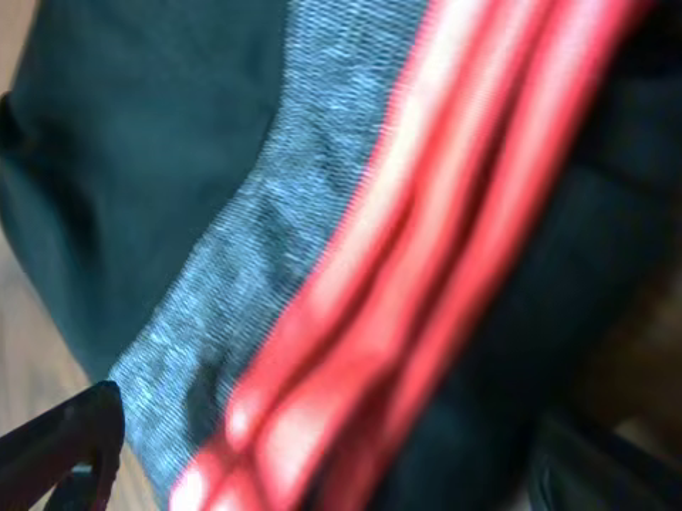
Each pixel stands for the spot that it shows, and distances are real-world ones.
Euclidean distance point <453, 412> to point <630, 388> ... 0.034 m
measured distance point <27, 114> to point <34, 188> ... 0.048 m
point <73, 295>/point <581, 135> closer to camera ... point <581, 135>
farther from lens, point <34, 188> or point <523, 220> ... point <34, 188>
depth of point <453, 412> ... 0.087 m
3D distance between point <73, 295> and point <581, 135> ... 0.146 m
